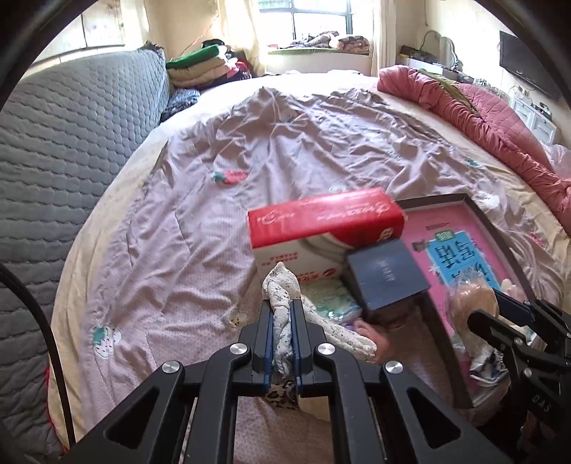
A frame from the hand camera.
how far away is the spot at pixel (238,273) from the camera in this shot
a: 19 in
b: 11 in
c: 4 in
d: 7 in
b

What depth does the camera see the spot at pixel (229,66) at?
a: 31 in
b: 123 in
c: 49 in
d: 77 in
c

Tell me how far into the scene the spot at pixel (131,341) sits, measured from the camera.
a: 18 in
b: 9 in
c: 82 in
d: 39 in
b

Distance, the spot at pixel (131,341) to the spot at pixel (440,222)?
a: 60 in
b: 29 in
c: 41 in
d: 20 in
d

